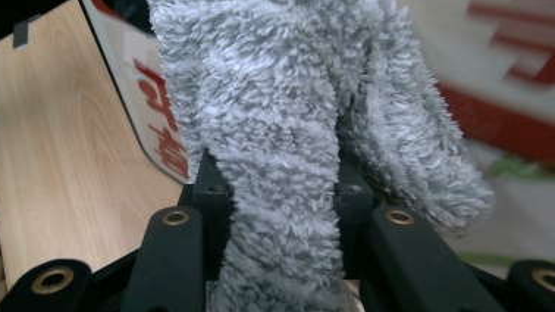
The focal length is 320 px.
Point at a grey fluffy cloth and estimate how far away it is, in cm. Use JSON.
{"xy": [301, 81], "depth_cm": 7.4}
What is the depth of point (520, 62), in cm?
8.4
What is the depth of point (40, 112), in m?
0.365
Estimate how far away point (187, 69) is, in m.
0.083
